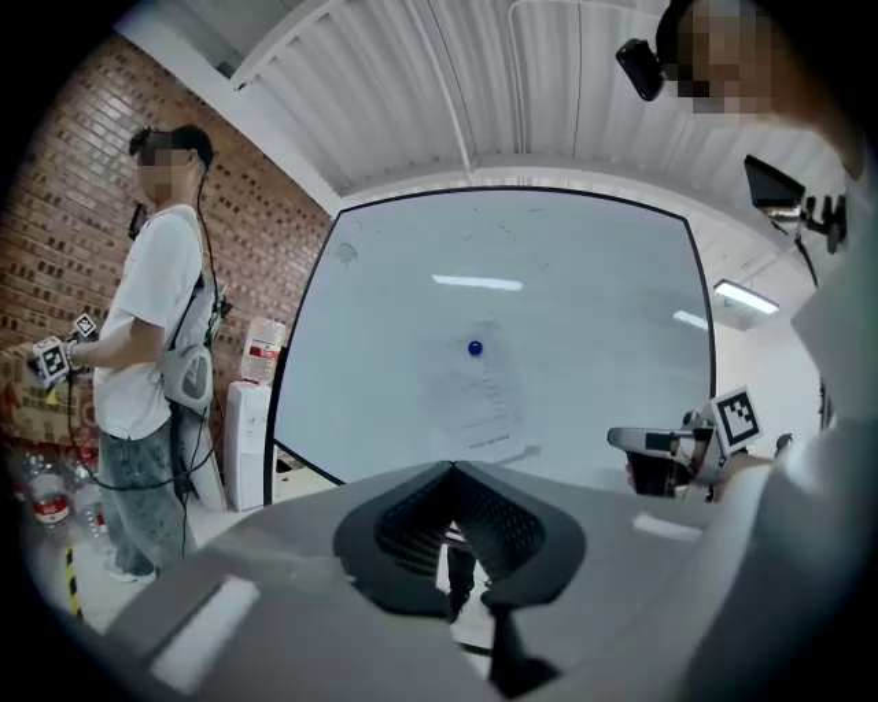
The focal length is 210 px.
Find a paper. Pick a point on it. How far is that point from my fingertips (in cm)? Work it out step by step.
Where the fingertips would meet: at (454, 448), depth ≈ 11.0 cm
Paper: at (471, 391), depth ≈ 40.2 cm
Forward = object depth - fingertip depth = 40.2 - 11.0 = 29.2 cm
Right of the fingertips ≈ 5.3 cm
Down from the fingertips ≈ 2.3 cm
Total distance = sqrt(forward^2 + right^2 + down^2) = sqrt(29.2^2 + 5.3^2 + 2.3^2) = 29.8 cm
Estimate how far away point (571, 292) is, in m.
0.378
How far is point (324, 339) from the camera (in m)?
0.524
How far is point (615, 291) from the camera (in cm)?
35.2
